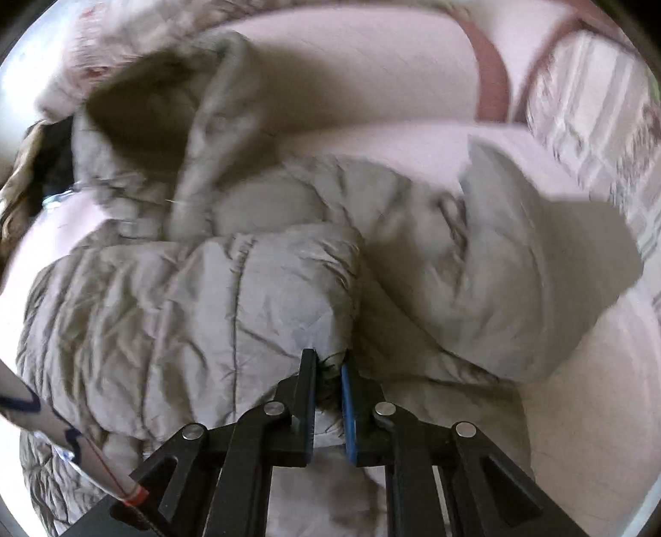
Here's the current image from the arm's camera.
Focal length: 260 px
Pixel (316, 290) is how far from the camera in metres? 0.123 meters
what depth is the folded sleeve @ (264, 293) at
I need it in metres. 0.140 meters
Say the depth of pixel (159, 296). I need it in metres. 0.165 meters
